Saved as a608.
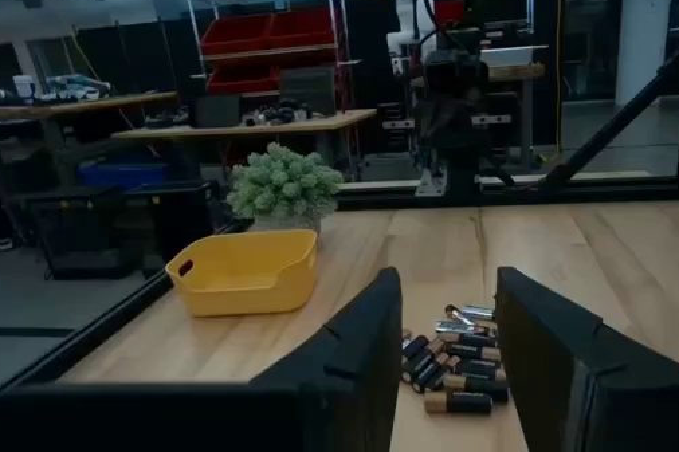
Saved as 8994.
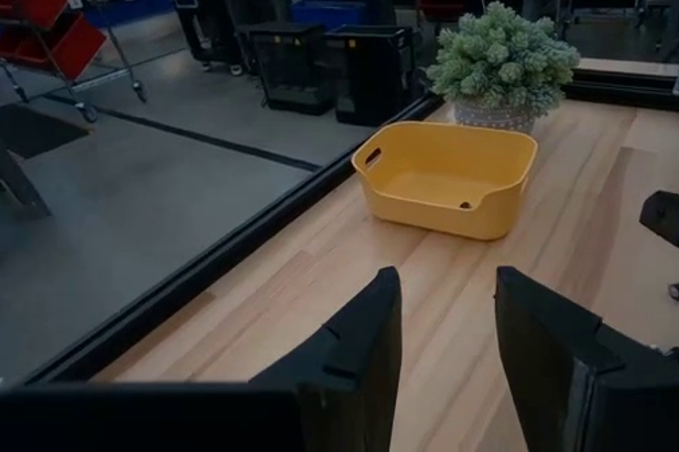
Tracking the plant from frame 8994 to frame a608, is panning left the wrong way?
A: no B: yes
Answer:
A: no
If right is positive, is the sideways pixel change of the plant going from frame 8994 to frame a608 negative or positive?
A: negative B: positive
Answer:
A: negative
